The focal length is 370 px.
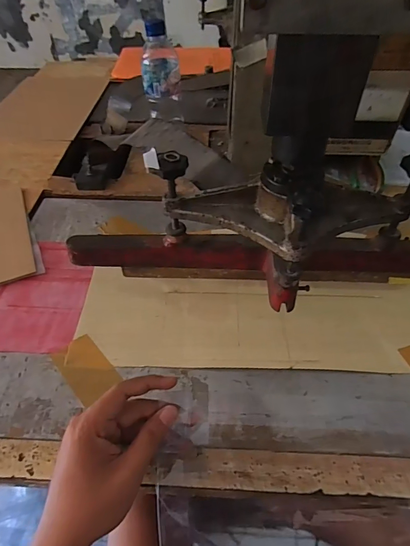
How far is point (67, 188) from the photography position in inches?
25.97

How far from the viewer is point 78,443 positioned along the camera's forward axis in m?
0.29

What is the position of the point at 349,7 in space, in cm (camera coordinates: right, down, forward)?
(9.1, -16.6, 22.9)

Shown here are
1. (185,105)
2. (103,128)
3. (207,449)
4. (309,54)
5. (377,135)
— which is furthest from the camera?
(185,105)

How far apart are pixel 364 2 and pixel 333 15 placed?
1.9 cm

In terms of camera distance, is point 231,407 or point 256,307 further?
point 256,307

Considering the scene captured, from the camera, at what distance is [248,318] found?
456 millimetres

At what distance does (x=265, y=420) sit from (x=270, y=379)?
0.146 ft

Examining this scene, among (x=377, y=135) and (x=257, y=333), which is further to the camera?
(x=377, y=135)

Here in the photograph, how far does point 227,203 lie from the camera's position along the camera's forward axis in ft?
1.24

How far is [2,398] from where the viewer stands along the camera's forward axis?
15.35 inches

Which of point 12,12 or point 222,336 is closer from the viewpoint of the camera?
point 222,336

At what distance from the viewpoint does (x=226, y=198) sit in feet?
1.23

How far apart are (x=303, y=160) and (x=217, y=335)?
223mm

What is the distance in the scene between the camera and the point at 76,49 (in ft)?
5.17

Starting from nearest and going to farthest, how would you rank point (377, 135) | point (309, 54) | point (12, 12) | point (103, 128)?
point (309, 54), point (377, 135), point (103, 128), point (12, 12)

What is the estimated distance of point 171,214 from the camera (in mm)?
382

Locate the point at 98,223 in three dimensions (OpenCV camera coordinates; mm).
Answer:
(-172, -80, 592)

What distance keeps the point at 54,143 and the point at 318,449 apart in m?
0.75

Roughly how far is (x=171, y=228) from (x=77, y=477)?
0.821 feet

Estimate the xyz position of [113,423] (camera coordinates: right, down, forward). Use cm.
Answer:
(-7.7, 12.7, 30.9)

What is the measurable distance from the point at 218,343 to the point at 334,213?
19.6 cm

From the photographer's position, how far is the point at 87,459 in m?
0.29
